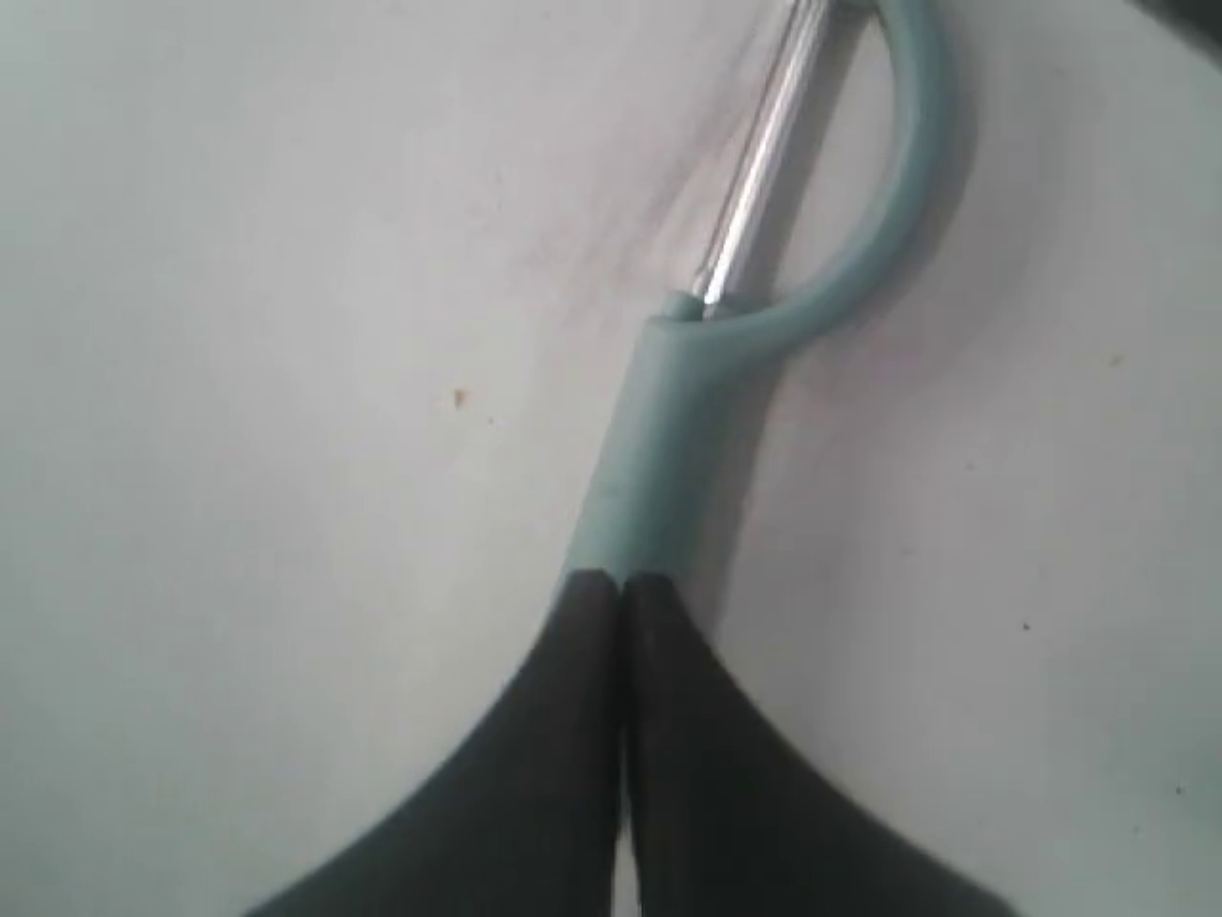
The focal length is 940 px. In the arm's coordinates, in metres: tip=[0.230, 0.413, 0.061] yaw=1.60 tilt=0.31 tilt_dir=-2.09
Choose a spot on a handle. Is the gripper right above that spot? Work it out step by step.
Handle: at (638, 526)
Going straight down, the gripper lands at: (658, 573)
Gap right in the picture ≈ -0.004 m
Gap up in the picture ≈ 0.008 m
Picture right, in the arm's axes = (cos(yaw), sin(yaw)) = (cos(1.60), sin(1.60)) = (-0.029, 1.000)
Picture up, in the arm's axes = (-sin(yaw), cos(yaw)) = (-1.000, -0.029)
Move = gap right × picture right + gap up × picture up = -0.004 × (-0.029, 1.000) + 0.008 × (-1.000, -0.029) = (-0.008, -0.004) m
Target = tip + move = (0.230, 0.413) + (-0.008, -0.004) = (0.222, 0.409) m
Length of the move = √((-0.008)² + (-0.004)²) = 0.009 m
Lined up (within 0.02 m)? 0.009 < 0.02, so yes
